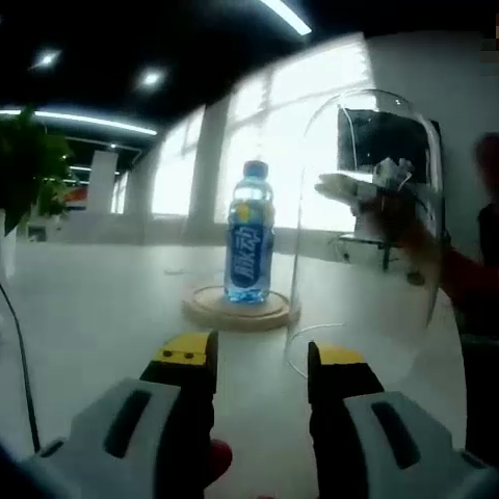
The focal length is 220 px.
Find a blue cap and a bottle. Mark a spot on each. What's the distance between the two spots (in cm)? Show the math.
Blue cap: pixel (254, 168), depth ≈ 31.4 cm
Bottle: pixel (251, 215), depth ≈ 29.9 cm
Difference across the image ≈ 7.2 cm
Depth difference = 31.4 − 29.9 = 1.5 cm
Total distance = √(difference across the image² + depth difference²) = √(7.2² + 1.5²) = 7.4 cm
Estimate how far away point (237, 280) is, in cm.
31.0
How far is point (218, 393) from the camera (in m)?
0.135
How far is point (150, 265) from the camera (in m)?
0.595
